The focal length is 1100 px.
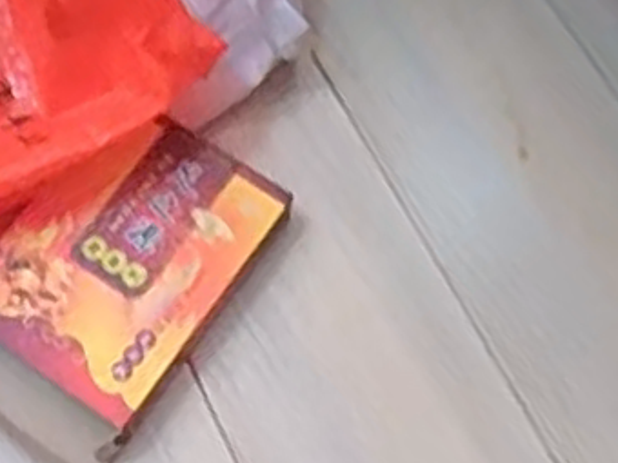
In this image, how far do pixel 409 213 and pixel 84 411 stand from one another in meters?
0.193

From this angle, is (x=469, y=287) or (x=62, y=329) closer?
(x=62, y=329)

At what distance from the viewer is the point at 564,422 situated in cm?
53.5

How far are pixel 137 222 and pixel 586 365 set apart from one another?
8.72 inches

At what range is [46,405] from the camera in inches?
19.28

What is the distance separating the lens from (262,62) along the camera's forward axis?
21.98 inches

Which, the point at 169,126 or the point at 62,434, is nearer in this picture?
the point at 62,434

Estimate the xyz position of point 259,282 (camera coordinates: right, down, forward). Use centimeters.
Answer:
(-2.5, 2.5, 54.1)

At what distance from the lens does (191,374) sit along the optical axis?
0.519 m

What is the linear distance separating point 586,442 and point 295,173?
0.602 ft

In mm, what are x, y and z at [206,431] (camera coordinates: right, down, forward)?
(-48, 93, 512)

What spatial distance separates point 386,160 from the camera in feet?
1.874

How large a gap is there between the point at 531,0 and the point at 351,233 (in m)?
0.179

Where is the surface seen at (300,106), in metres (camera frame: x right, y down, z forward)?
(-0.005, -0.065, 0.571)

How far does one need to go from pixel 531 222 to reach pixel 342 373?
0.123 m

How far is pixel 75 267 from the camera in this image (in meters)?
0.503

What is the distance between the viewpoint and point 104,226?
0.511 metres

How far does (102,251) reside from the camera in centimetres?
50.7

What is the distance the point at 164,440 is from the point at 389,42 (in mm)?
245

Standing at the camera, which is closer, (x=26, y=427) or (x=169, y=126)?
(x=26, y=427)

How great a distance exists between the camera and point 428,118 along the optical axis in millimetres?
583
